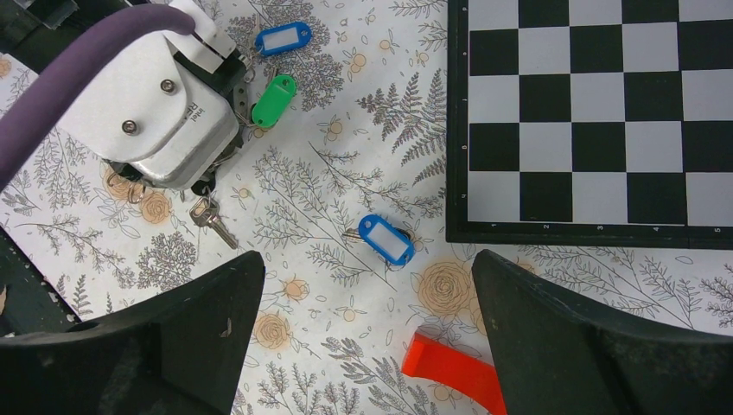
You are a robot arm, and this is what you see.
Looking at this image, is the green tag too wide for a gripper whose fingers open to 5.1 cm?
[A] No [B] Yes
[A]
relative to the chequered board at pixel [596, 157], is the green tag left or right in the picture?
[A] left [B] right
[A]
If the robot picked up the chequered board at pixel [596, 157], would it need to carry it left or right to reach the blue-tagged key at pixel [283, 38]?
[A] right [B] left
[B]
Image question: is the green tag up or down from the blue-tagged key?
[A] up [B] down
[B]
